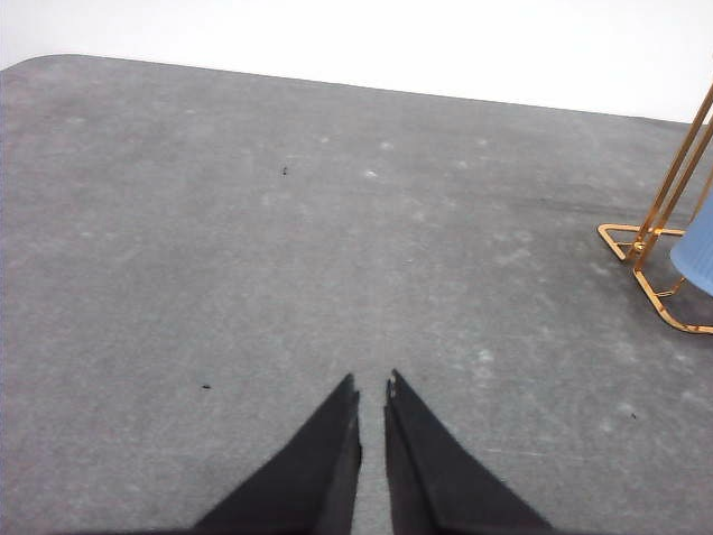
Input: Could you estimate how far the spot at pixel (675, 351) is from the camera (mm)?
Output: 310
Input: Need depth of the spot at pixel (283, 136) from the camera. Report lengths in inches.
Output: 20.7
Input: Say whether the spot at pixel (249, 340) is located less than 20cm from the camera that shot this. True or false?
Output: False.
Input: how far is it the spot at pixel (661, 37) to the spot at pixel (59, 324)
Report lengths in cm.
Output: 73.5
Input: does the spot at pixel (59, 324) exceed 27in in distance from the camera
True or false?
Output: False.
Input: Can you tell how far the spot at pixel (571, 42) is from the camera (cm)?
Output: 65.3
